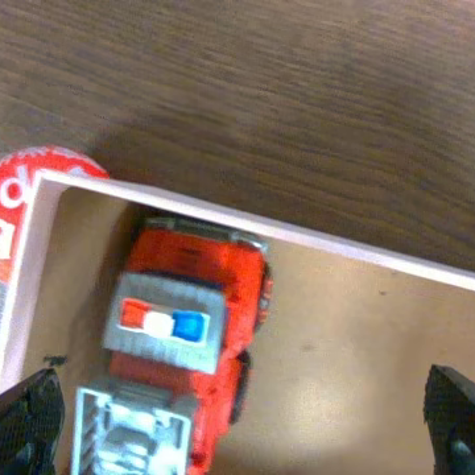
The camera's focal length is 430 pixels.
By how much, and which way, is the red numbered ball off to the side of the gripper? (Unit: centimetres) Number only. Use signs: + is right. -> -9
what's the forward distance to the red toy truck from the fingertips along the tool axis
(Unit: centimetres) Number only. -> 3
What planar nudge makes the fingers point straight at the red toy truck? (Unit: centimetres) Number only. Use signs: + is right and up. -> [-2, -4]
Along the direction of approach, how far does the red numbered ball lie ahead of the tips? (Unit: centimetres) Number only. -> 9
